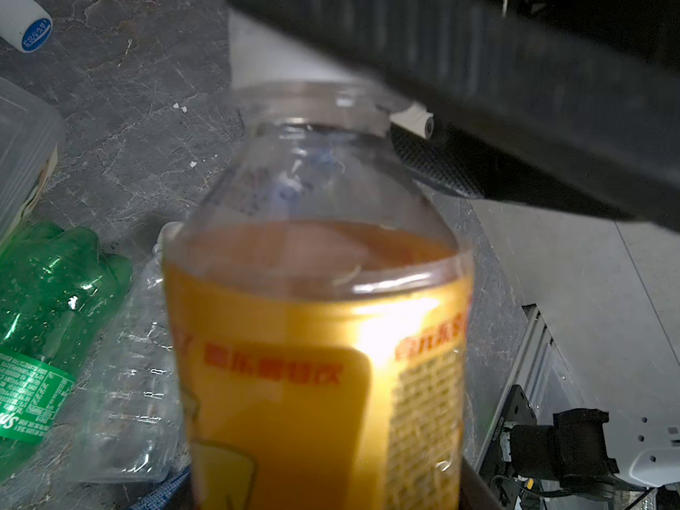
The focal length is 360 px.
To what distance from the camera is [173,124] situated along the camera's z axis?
1.037ft

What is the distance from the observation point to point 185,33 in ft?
1.16

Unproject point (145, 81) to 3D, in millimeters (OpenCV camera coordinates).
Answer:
(-170, -141, 310)

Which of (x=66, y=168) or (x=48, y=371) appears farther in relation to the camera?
(x=66, y=168)

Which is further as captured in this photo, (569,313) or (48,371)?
(569,313)

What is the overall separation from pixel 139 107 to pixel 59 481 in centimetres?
25.8

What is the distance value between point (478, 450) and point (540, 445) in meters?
0.07

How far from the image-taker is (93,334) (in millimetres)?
198

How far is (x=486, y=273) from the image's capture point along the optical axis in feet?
2.09

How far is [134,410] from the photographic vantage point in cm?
23.5

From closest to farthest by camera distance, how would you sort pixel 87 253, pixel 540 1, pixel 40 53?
1. pixel 540 1
2. pixel 87 253
3. pixel 40 53

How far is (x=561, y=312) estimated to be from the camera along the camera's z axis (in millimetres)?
716

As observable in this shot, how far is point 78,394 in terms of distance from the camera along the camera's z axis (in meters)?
0.22

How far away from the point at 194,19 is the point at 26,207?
0.26 m

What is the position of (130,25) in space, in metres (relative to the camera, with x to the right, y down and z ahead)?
(-0.186, -0.190, 0.317)

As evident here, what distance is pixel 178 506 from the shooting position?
0.238 ft

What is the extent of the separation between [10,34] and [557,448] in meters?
0.62

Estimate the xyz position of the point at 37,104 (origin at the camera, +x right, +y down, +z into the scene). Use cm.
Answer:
(-16.6, -7.7, 19.3)

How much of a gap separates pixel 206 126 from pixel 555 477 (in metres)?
0.54

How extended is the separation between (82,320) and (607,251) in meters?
0.75

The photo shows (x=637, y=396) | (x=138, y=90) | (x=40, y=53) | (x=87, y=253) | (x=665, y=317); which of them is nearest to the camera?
(x=87, y=253)

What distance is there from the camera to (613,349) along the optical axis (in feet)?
2.25

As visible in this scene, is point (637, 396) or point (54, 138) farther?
point (637, 396)
